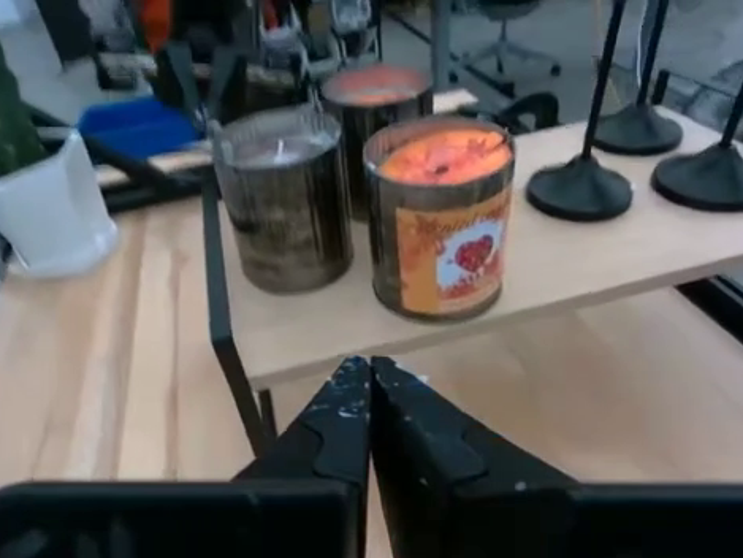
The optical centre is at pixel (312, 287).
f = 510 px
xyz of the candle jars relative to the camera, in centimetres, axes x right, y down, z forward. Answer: [6.1, -3.2, 24.7]
